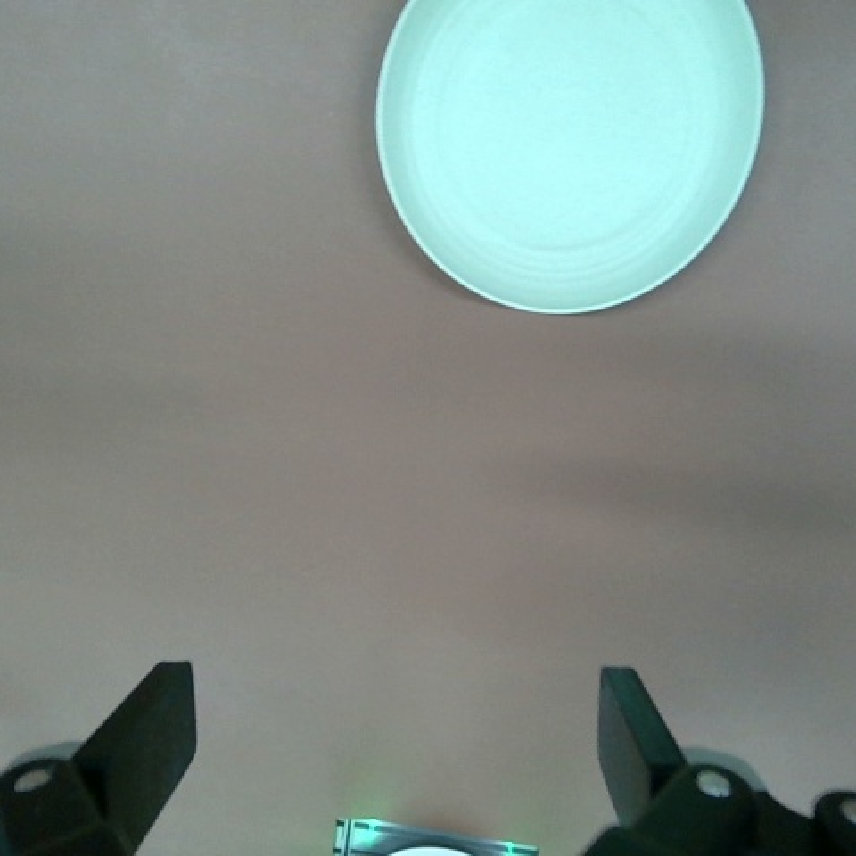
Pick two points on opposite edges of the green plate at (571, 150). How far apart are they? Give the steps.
True span ≈ 22.5 cm
Edge pixels: (380, 156), (755, 156)
Apparent span = 755 - 380 = 375 px
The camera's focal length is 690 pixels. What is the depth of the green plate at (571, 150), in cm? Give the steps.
Depth = focal length × true span / apparent span = 690 × 22.5 / 375 = 41.4 cm
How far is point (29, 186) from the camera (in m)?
0.464
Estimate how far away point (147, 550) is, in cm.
56.2
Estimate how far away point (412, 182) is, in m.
0.437
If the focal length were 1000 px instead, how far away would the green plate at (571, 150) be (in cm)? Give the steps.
Depth = focal length × true span / apparent span = 1000 × 22.5 / 375 = 60.0 cm
